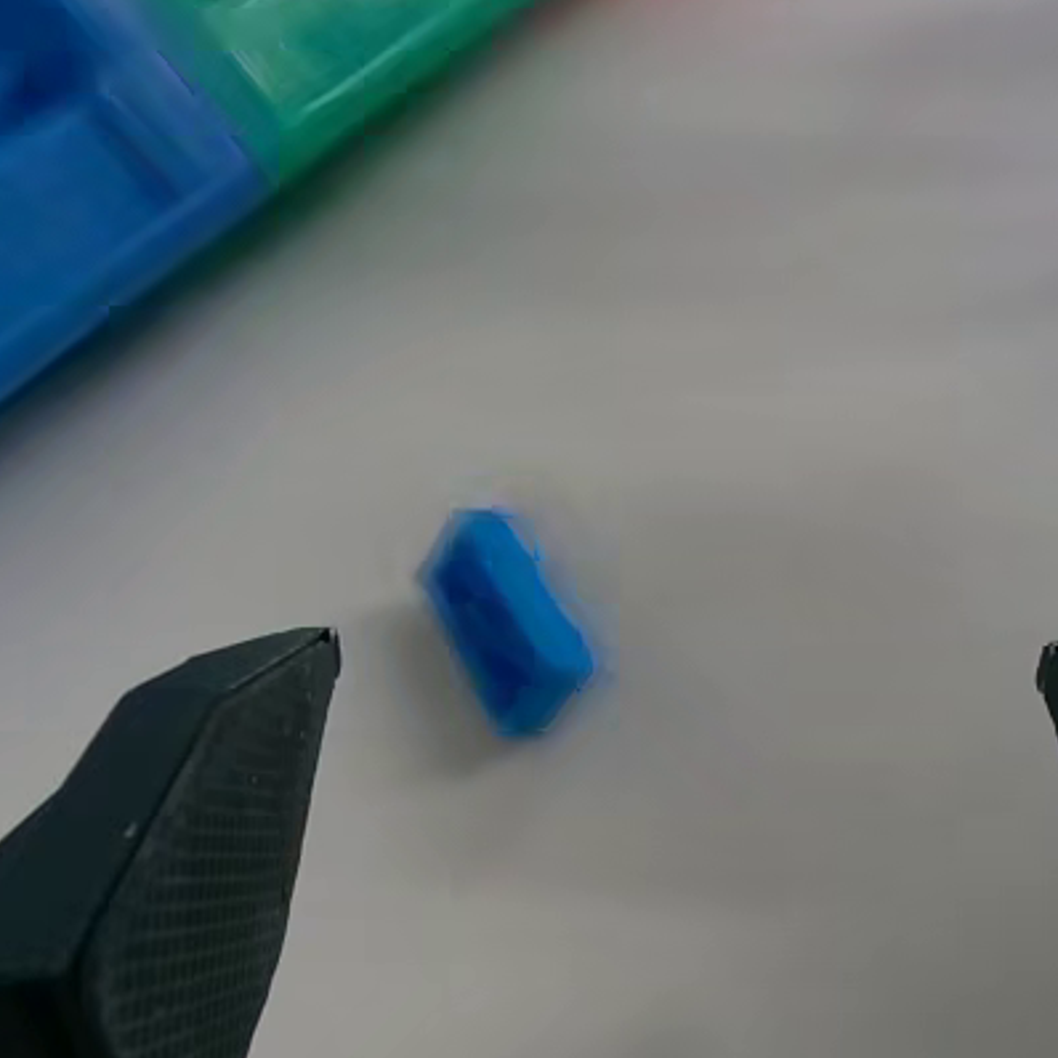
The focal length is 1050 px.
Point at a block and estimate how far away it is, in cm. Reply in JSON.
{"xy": [509, 623], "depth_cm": 15.2}
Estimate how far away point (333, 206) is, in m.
0.22
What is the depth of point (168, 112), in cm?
17.7
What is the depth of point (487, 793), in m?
0.14
